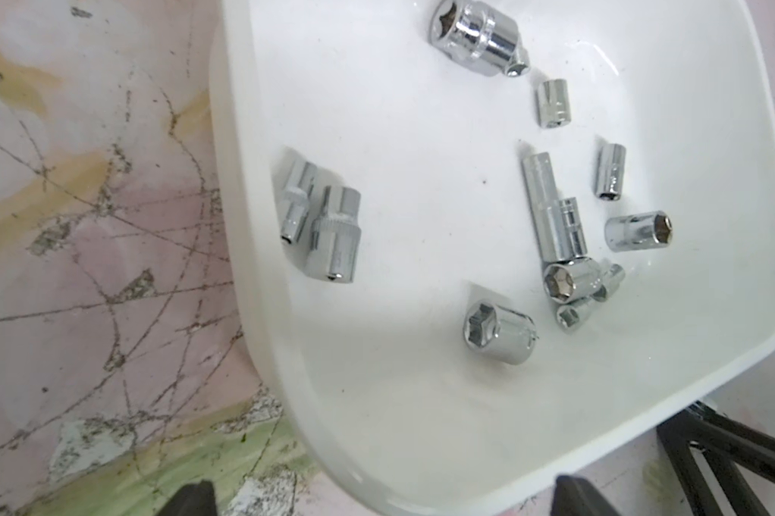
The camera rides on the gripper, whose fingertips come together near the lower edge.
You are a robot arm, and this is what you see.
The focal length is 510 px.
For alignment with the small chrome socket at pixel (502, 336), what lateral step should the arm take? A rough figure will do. Estimate: 5 cm to the right.
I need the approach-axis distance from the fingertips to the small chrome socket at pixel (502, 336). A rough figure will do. 10 cm forward.
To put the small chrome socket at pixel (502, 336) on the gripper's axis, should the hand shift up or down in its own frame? It's down.
